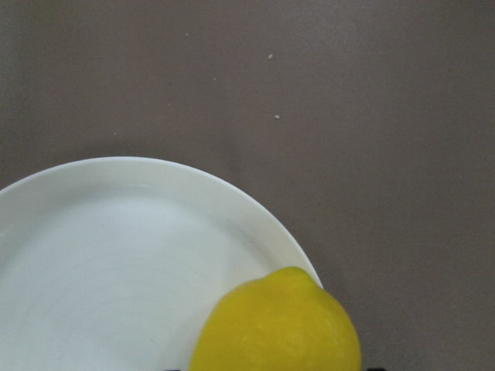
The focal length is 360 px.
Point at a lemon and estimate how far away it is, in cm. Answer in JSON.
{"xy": [277, 322], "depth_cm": 12.2}
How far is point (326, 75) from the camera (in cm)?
19.2
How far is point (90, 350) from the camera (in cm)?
15.8
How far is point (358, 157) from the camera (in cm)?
18.7
